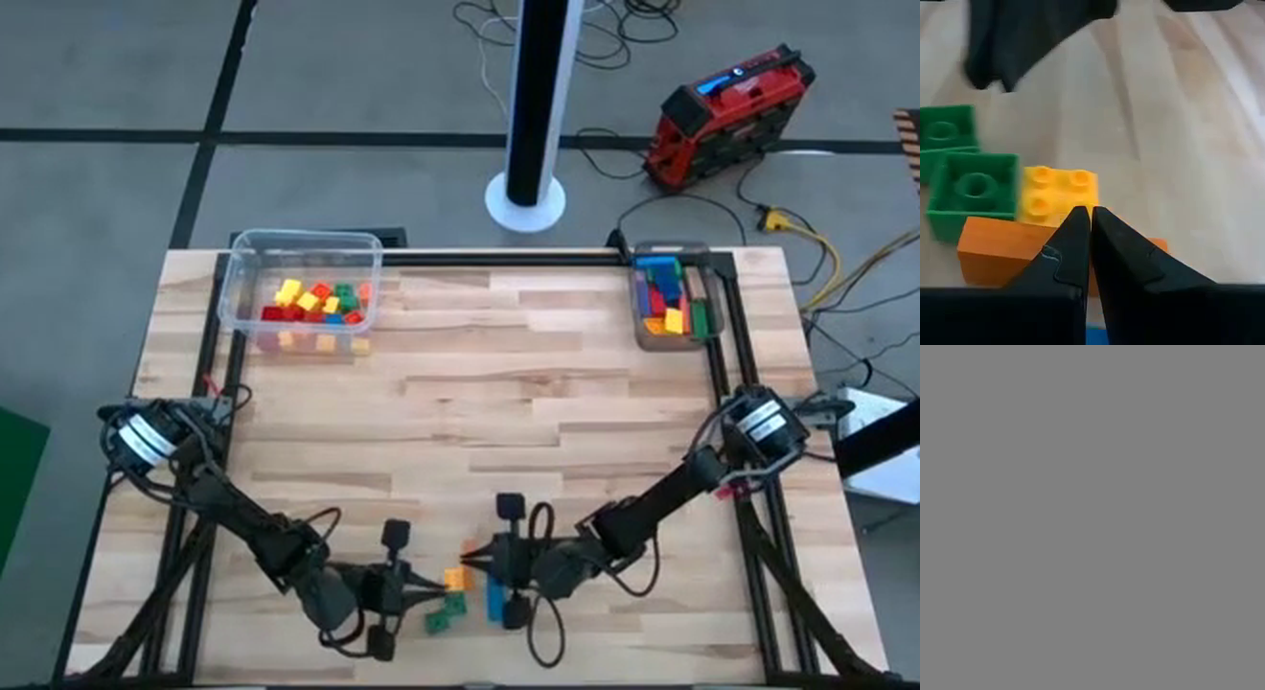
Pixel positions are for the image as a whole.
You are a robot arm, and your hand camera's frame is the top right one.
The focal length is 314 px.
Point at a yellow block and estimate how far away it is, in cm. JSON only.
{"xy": [1060, 192], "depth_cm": 11.7}
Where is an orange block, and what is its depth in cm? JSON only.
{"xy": [1001, 251], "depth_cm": 9.8}
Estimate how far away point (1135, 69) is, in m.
0.24
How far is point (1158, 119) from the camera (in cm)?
20.1
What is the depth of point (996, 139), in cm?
16.9
